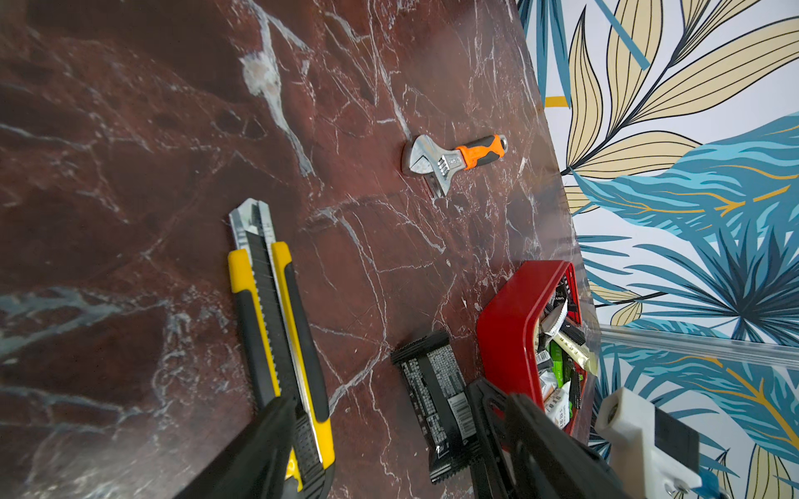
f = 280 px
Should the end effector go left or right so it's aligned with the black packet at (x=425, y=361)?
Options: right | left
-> right
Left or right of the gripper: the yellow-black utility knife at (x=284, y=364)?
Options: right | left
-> left
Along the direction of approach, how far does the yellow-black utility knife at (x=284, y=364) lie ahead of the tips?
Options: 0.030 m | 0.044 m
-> 0.044 m
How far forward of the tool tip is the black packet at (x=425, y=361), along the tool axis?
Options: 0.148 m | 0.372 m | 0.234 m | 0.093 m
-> 0.093 m
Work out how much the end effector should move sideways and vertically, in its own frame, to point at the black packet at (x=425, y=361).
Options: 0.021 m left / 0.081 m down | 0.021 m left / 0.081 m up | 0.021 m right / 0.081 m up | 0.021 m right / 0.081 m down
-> 0.021 m right / 0.081 m down
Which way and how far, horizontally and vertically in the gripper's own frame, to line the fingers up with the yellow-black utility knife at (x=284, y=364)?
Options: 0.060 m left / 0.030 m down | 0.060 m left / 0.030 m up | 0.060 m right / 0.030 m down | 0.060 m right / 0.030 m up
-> 0.060 m left / 0.030 m down
